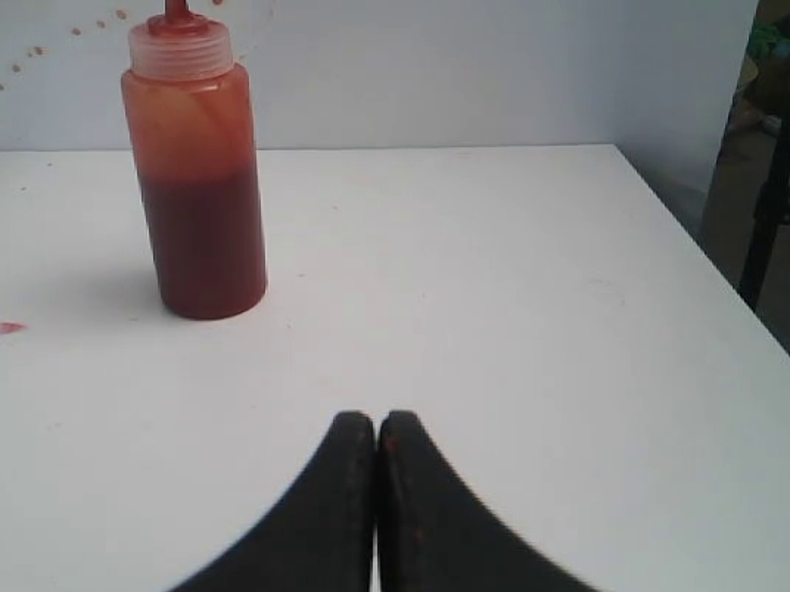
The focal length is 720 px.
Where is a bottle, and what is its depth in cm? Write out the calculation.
Pixel: (186, 96)
Edges: (134, 156), (252, 137)
Apparent span = sqrt((252 - 134)^2 + (156 - 137)^2) = 120 px
Real span: about 7.1 cm
Distance from the camera = focal length * real span / apparent span = 720 * 7.1 / 120 = 42.6 cm
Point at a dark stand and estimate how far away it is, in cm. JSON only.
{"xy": [775, 209], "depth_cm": 74.1}
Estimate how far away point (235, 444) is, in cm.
37.2
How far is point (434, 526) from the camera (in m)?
0.080
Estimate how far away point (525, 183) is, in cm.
63.6
